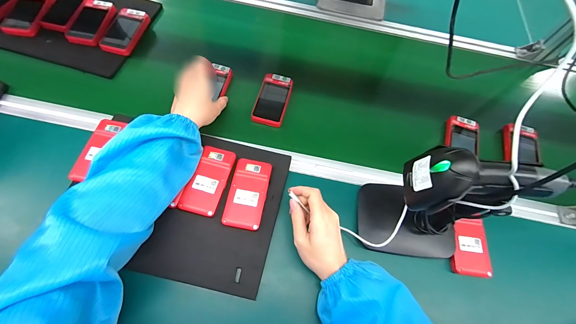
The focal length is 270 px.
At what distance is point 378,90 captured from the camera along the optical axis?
3.394 feet

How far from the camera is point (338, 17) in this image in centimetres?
73.6

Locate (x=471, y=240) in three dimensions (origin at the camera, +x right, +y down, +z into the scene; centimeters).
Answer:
(32.3, 13.8, 47.7)

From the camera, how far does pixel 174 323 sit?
0.397 metres

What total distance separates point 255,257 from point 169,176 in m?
0.185

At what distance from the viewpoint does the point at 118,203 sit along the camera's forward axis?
0.350 meters

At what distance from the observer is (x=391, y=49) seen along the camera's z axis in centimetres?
94.2

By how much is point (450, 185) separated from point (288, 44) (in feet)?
2.751

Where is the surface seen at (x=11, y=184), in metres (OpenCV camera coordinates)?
(-0.496, 0.040, 0.492)

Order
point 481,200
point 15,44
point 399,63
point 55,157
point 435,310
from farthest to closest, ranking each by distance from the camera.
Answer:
point 399,63, point 15,44, point 55,157, point 435,310, point 481,200

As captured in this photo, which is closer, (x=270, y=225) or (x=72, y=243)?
(x=72, y=243)

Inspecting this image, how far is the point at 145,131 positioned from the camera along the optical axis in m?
0.394

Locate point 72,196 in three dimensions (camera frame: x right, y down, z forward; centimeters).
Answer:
(-26.1, 4.1, 33.3)

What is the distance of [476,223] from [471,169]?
0.949 feet

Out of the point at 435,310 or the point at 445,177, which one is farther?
the point at 435,310

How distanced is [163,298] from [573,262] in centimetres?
75.0

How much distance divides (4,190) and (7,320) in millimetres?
357

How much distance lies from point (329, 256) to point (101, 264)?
0.914 feet

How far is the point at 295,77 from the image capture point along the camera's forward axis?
1057 millimetres

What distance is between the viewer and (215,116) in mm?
510

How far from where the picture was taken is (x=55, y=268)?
0.270m

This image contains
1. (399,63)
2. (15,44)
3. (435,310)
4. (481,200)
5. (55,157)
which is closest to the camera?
(481,200)

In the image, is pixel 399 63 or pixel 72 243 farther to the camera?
pixel 399 63
